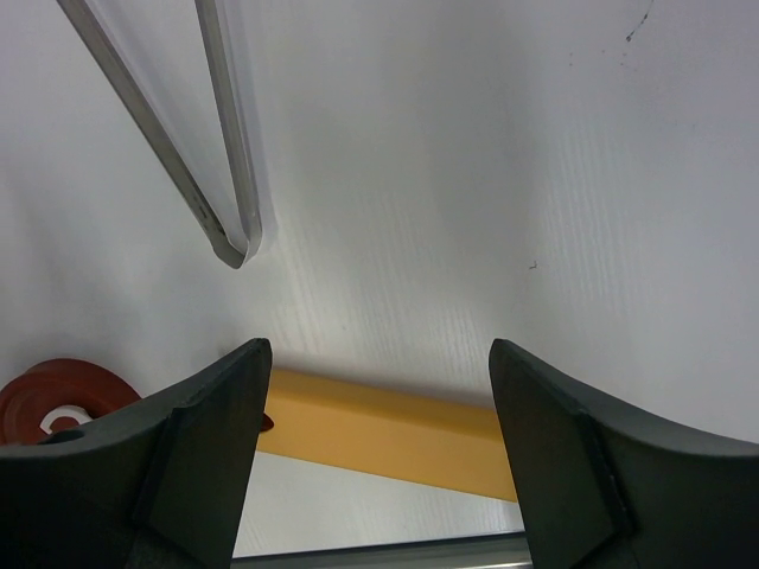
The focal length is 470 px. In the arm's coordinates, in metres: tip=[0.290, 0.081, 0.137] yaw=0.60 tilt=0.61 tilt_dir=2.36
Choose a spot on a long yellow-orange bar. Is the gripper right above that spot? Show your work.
Long yellow-orange bar: at (336, 423)
Spot straight below the gripper: (410, 263)
Gap right in the image: about -0.042 m
Gap up in the image: about -0.094 m
Image right, in the arm's axes = (cos(yaw), sin(yaw)) = (cos(0.60), sin(0.60)) = (0.825, 0.565)
Image up, in the arm's axes = (-sin(yaw), cos(yaw)) = (-0.565, 0.825)
Move = gap right * image right + gap up * image up = -0.042 * (0.825, 0.565) + (-0.094) * (-0.565, 0.825) = (0.018, -0.101) m
Goal = tip + move = (0.290, 0.081) + (0.018, -0.101) = (0.308, -0.020) m
Length of the move = sqrt(0.018^2 + (-0.101)^2) = 0.103 m
Lined up (within 0.02 m)? 0.103 >= 0.02, so no
